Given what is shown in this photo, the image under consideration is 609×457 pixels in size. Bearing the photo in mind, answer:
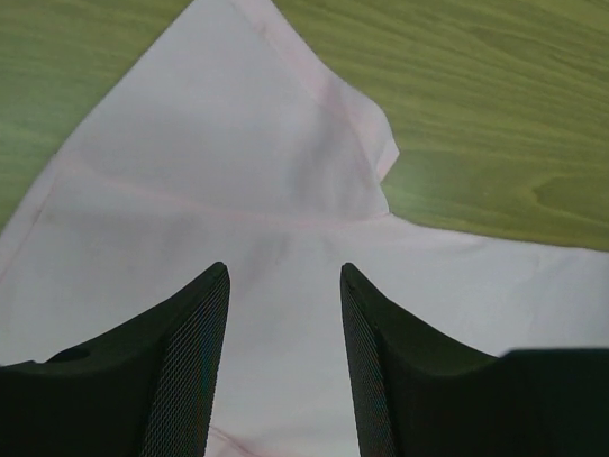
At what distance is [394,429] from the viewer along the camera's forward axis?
0.062m

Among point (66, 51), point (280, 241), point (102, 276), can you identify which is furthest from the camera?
point (280, 241)

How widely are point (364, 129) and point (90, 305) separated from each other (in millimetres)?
181

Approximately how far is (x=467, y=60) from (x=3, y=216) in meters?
0.282

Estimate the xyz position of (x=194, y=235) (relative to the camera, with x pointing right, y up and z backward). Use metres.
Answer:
(-0.059, -0.004, -0.237)

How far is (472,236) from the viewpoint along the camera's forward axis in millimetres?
309

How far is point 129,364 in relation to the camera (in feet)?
0.223

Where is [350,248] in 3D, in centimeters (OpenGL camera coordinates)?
(2.8, -1.2, -27.3)

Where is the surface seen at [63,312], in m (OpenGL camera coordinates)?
(-0.120, -0.042, -0.218)

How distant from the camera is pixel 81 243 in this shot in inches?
8.51

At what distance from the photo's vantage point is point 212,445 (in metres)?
0.258

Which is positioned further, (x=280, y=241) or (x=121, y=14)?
(x=280, y=241)

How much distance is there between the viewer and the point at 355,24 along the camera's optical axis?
25.3cm

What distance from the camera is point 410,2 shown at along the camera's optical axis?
10.39 inches

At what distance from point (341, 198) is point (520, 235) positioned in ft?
0.502

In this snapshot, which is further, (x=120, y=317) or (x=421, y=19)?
(x=421, y=19)

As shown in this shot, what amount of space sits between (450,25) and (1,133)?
260mm

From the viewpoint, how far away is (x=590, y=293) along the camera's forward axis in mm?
364

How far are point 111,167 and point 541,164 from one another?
29.2cm

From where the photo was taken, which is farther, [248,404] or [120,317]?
[248,404]

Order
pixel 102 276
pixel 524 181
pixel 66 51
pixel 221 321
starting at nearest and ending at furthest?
pixel 221 321 < pixel 66 51 < pixel 102 276 < pixel 524 181

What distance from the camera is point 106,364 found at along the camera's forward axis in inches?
2.63

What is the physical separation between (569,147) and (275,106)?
235mm
